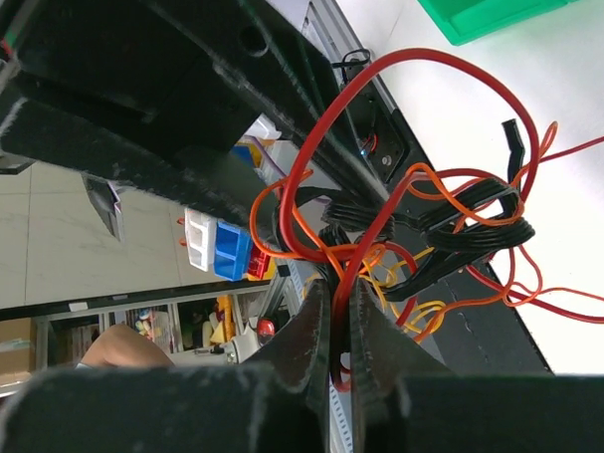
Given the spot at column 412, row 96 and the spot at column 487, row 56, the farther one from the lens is the spot at column 412, row 96.
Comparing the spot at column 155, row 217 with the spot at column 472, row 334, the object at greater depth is the spot at column 155, row 217.
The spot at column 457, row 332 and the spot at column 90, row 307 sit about 2685 millimetres from each other.
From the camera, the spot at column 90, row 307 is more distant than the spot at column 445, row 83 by 2242 millimetres.
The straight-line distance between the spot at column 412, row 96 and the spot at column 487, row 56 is 121 millimetres.
